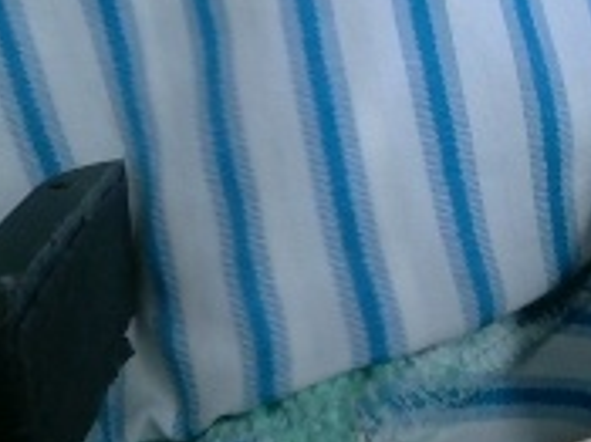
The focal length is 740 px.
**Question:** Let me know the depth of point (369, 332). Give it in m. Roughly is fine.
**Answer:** 0.09 metres

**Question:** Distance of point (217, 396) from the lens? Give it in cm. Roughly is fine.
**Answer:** 9 centimetres

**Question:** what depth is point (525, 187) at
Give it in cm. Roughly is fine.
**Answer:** 10 centimetres

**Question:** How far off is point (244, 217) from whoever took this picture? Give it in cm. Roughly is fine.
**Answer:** 9 centimetres

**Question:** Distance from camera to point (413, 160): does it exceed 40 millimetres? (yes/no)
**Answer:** yes

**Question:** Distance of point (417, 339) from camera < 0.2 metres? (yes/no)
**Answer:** yes

